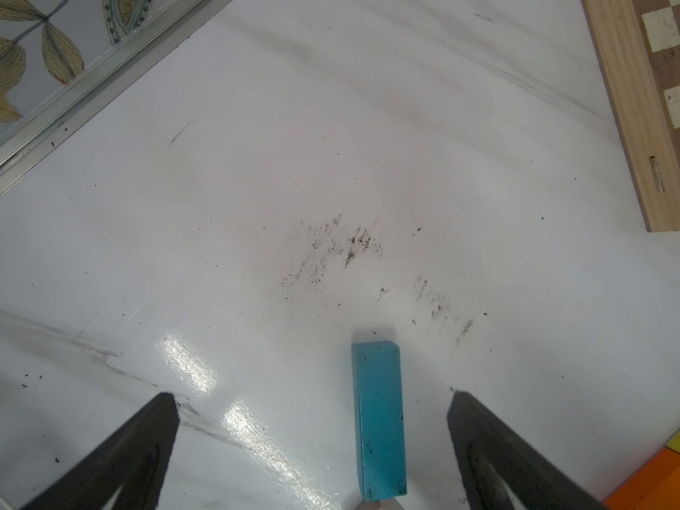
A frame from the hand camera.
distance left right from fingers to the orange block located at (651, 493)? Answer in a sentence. Taken left-right from the claw, the orange block located at (651, 493) is located 239 mm to the right.
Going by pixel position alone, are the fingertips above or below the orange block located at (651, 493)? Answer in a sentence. In the photo, the fingertips are above the orange block located at (651, 493).
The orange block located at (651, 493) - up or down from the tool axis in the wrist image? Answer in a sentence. For the jaws to point directly at the orange block located at (651, 493), the camera frame direction is down.
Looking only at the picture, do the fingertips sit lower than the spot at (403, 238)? Yes.
